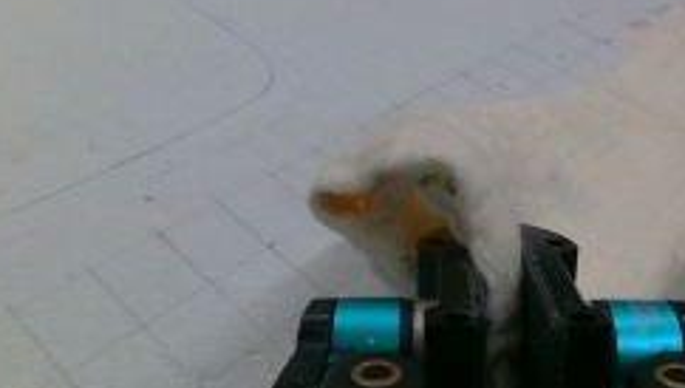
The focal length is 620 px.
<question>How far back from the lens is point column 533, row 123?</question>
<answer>201 millimeters</answer>
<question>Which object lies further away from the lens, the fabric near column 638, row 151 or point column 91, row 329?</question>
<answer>The fabric near column 638, row 151</answer>
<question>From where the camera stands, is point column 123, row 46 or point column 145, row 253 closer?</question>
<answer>Point column 145, row 253</answer>
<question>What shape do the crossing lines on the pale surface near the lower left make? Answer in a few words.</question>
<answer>A grid of four-sided boxes</answer>
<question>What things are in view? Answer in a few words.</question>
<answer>A black and blue gripper, white cloth, a pale surface with drawn lines</answer>
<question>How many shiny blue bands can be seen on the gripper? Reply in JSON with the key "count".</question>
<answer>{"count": 2}</answer>
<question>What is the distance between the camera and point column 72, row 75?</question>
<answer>237 millimeters</answer>
